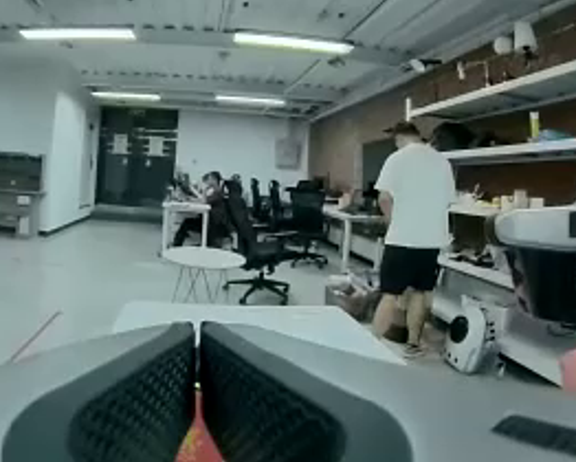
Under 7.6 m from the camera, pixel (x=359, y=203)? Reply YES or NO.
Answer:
YES
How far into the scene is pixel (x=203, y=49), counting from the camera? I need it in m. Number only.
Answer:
3.87
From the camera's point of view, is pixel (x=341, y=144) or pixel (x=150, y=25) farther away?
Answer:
pixel (x=341, y=144)
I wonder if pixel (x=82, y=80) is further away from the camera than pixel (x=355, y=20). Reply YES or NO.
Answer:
YES
